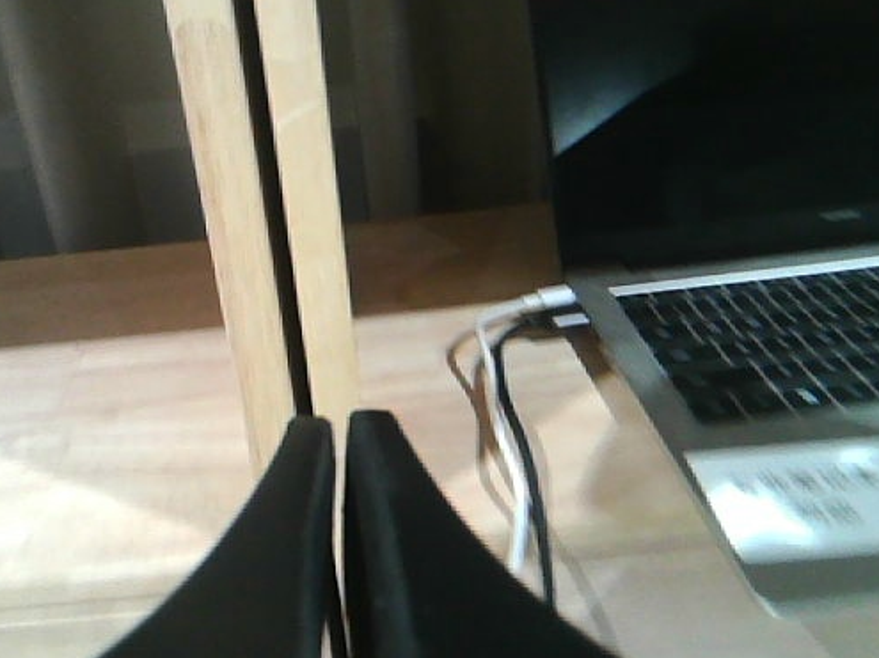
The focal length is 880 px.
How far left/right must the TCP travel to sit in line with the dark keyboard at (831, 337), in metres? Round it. Should be 0.23 m right.
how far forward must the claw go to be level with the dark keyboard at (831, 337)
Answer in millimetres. 257 mm along the approach axis.
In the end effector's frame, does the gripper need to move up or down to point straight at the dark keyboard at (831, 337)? You'd move down.
